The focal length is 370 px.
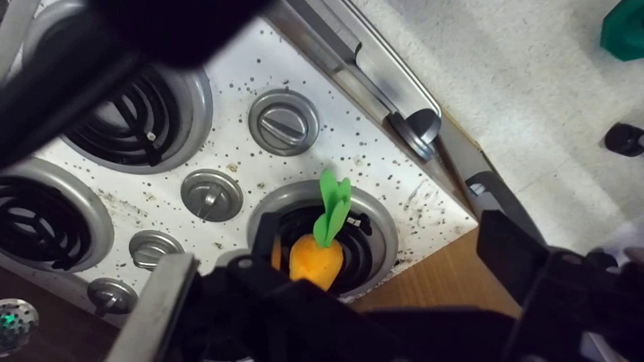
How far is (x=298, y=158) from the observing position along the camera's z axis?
11.30 inches

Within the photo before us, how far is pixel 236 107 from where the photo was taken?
0.272 metres

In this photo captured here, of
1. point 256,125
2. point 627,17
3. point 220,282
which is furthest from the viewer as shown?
point 627,17

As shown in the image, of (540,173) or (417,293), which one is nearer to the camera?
(417,293)

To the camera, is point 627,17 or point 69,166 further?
point 627,17

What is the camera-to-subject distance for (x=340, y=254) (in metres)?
0.283

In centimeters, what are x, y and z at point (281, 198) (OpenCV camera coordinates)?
(-3.3, 1.3, 29.8)

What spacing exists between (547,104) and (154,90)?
0.829 meters

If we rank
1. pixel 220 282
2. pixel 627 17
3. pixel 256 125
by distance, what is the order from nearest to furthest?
pixel 220 282, pixel 256 125, pixel 627 17

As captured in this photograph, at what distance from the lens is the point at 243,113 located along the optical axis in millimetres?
274

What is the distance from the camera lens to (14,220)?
331mm

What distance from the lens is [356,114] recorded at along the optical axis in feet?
0.870

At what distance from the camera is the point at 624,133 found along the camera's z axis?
819 mm

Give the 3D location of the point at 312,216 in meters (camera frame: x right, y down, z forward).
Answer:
(-0.008, 0.027, 0.292)

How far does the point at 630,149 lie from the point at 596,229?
0.796ft

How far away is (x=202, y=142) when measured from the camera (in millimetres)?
288

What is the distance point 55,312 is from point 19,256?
0.262ft

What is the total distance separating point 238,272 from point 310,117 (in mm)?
179

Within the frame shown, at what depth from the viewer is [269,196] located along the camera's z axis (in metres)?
0.305

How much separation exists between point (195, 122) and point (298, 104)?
79 mm

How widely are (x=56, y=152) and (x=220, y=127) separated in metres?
0.144

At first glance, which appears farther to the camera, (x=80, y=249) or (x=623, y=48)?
(x=623, y=48)

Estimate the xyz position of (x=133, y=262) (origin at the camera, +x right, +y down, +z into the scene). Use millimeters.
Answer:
(-180, 76, 351)
